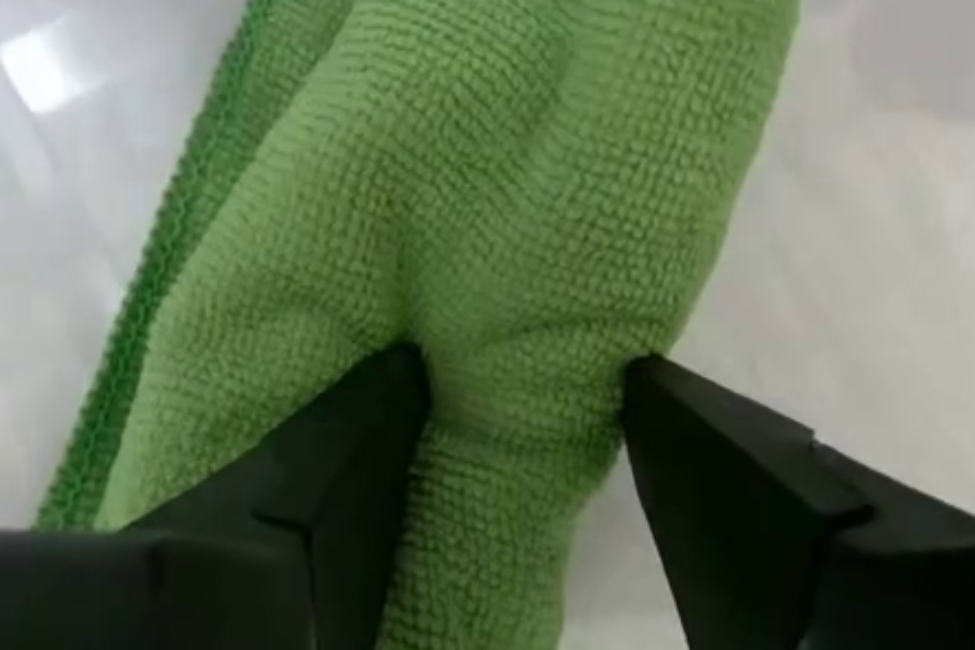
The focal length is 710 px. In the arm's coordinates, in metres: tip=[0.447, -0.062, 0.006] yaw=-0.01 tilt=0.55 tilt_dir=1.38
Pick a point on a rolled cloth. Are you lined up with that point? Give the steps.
Rolled cloth: at (523, 337)
Spot straight below the gripper: (524, 393)
Gap right in the picture ≈ -0.002 m
Gap up in the picture ≈ 0.007 m
Picture right, in the arm's axes = (cos(yaw), sin(yaw)) = (cos(-0.01), sin(-0.01)) = (1.000, -0.010)
Picture up, in the arm's axes = (-sin(yaw), cos(yaw)) = (0.010, 1.000)
Move = gap right × picture right + gap up × picture up = -0.002 × (1.000, -0.010) + 0.007 × (0.010, 1.000) = (-0.002, 0.007) m
New position = tip + move = (0.447, -0.062) + (-0.002, 0.007) = (0.445, -0.055) m
Distance to move = √((-0.002)² + 0.007²) = 0.007 m
Lined up (within 0.02 m)? 0.007 < 0.02, so yes
